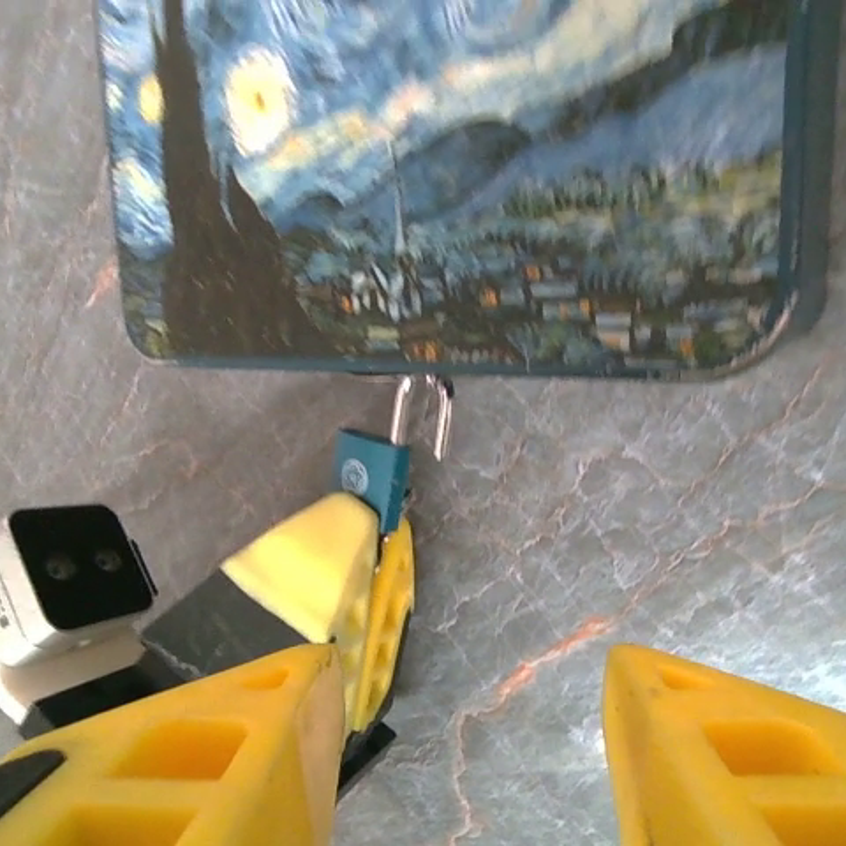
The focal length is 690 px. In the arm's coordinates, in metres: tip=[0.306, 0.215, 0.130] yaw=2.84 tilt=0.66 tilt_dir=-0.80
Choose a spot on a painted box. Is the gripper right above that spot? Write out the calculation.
Painted box: at (466, 177)
Spot straight below the gripper: (711, 491)
Error right in the image ~ -0.028 m
Error up in the image ~ 0.074 m
Image right, in the arm's axes = (cos(yaw), sin(yaw)) = (cos(2.84), sin(2.84)) = (-0.955, 0.297)
Image up, in the arm's axes = (-sin(yaw), cos(yaw)) = (-0.297, -0.955)
Move = error right * image right + error up * image up = -0.028 * (-0.955, 0.297) + 0.074 * (-0.297, -0.955) = (0.005, -0.079) m
Goal = tip + move = (0.306, 0.215) + (0.005, -0.079) = (0.311, 0.136) m
Length of the move = sqrt(0.005**2 + (-0.079)**2) = 0.079 m
Lined up (within 0.02 m)? 0.079 >= 0.02, so no
